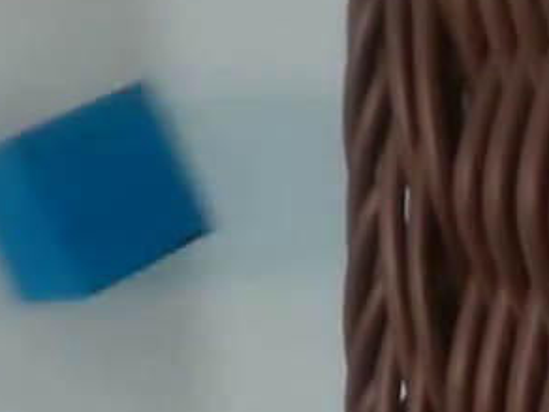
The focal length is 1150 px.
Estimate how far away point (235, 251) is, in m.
0.406
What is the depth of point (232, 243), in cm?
40.6
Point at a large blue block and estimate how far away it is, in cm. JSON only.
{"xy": [83, 198], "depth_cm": 32.4}
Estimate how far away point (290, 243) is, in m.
0.418
